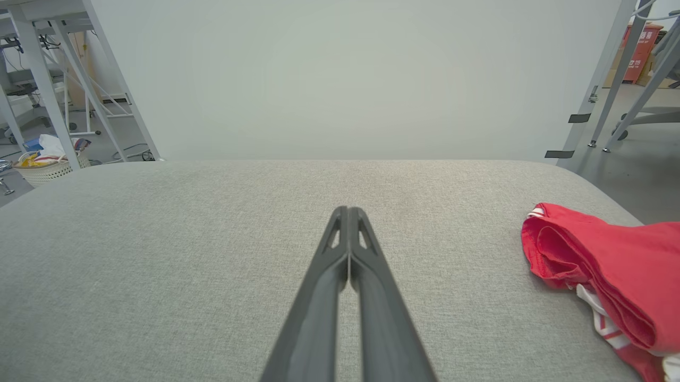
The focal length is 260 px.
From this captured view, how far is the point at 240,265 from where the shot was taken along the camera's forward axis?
286 mm

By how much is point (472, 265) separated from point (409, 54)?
1.605ft

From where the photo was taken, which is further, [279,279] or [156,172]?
[156,172]

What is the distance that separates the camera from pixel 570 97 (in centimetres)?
57.5

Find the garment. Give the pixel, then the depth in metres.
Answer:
(611,270), 0.213 metres

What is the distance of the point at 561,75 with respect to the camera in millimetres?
552

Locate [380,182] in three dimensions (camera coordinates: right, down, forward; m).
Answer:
(0.066, -0.009, 0.417)

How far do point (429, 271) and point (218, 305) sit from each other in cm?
21.1

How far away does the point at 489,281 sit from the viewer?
25.5 centimetres

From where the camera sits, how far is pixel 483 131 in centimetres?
64.9

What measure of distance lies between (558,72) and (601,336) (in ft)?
1.883

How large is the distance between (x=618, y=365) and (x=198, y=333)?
34.7cm

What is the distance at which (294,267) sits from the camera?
28.0cm

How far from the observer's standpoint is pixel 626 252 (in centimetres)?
24.0

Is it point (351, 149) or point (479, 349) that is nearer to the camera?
point (479, 349)

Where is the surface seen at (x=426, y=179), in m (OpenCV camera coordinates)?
(0.143, -0.015, 0.423)

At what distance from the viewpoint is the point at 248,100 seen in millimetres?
698
